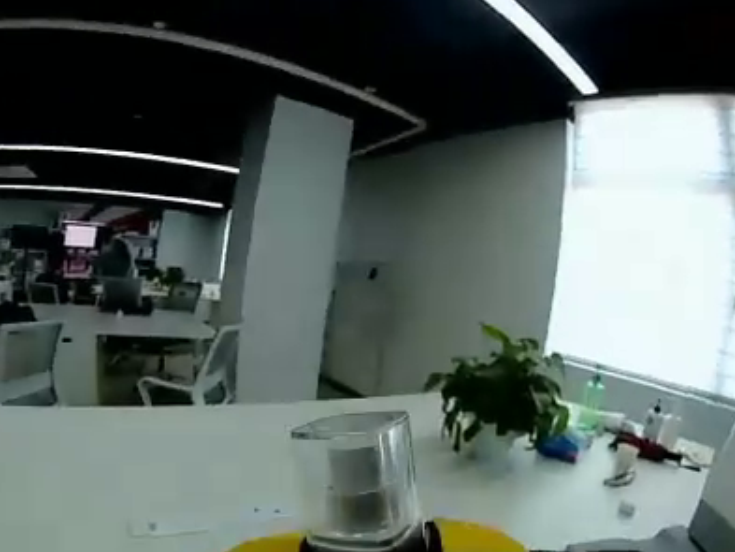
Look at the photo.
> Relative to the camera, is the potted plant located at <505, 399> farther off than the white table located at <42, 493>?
yes
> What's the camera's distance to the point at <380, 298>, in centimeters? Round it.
371
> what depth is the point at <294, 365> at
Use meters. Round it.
3.15
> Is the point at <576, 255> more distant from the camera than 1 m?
yes
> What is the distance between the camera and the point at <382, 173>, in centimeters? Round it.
403
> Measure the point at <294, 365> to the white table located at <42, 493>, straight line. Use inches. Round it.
107
